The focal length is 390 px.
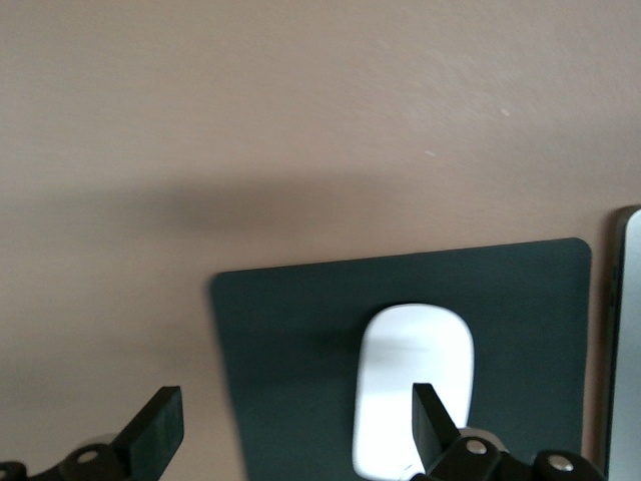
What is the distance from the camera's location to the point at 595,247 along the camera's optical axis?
202 mm

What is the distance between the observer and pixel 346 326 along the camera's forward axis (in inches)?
8.64

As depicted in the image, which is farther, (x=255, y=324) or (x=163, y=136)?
(x=255, y=324)

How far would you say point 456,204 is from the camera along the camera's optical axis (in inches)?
7.85

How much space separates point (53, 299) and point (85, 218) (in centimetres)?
5.4

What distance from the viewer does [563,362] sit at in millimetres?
220

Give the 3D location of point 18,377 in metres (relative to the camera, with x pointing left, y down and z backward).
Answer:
(0.186, 0.081, -0.234)

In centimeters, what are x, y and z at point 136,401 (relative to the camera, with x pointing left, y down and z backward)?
(11.5, 9.6, -23.6)

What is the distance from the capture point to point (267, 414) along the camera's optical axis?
0.773 feet

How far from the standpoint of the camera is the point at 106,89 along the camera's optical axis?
19.0 centimetres

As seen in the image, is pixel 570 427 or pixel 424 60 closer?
pixel 424 60

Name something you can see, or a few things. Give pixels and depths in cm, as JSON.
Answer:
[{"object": "mouse", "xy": [416, 361], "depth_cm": 20.8}]

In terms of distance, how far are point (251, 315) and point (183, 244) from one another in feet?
0.178

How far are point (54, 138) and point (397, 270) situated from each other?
0.191m

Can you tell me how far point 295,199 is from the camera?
0.202 metres

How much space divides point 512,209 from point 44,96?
9.57 inches

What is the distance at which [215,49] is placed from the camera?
7.24 inches

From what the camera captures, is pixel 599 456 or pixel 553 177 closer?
pixel 553 177
